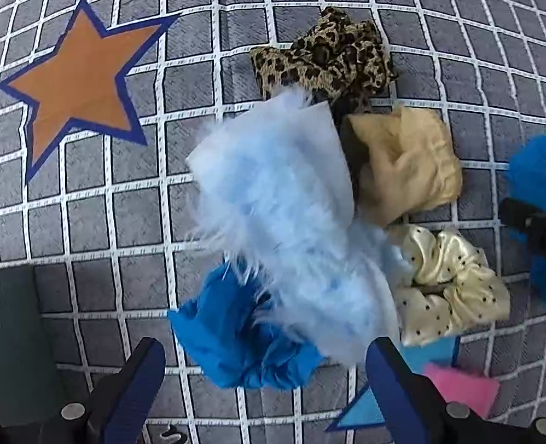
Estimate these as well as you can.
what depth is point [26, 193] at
20.7 cm.

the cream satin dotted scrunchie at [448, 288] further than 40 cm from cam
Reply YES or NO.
NO.

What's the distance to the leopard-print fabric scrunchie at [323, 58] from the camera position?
17.6 cm.

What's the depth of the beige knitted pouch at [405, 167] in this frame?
16.7 cm.

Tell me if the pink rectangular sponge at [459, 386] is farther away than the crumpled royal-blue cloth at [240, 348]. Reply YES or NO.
YES.

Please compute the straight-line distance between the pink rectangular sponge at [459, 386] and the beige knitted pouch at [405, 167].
16.0 cm.

